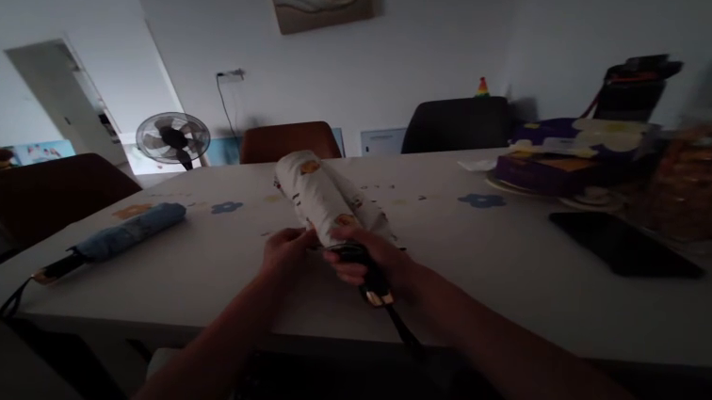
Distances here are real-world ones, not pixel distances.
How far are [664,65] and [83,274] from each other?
44.51 inches

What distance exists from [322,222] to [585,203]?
477 millimetres

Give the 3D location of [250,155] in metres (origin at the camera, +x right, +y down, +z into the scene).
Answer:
(-0.451, -0.248, 1.178)

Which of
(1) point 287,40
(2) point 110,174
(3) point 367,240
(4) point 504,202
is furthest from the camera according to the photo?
(1) point 287,40

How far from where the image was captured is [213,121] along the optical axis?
1.921 m

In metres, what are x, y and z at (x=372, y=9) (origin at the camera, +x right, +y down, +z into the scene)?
(0.072, -1.298, 1.532)

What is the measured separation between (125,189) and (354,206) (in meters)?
1.137

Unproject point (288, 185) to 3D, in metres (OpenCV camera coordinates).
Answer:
(-0.094, -0.027, 0.392)

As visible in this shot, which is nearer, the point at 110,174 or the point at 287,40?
the point at 110,174

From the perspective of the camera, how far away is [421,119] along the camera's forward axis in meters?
1.508

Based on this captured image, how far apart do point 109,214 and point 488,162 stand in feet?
3.246

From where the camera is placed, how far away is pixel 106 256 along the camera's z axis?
1.468 ft

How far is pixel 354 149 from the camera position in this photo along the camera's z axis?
1.967 meters

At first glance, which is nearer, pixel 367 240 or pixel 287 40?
pixel 367 240

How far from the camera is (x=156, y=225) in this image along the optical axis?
53.5cm

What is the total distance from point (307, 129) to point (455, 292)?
3.486 ft

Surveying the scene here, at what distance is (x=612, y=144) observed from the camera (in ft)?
1.792

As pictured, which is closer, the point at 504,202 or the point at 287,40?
the point at 504,202

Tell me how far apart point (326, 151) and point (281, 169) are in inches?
32.15

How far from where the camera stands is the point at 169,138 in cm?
166.9

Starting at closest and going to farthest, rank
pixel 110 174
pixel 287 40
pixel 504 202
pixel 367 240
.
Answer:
pixel 367 240 → pixel 504 202 → pixel 110 174 → pixel 287 40

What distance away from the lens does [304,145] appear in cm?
118.2

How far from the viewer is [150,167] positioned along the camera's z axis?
4.029 metres
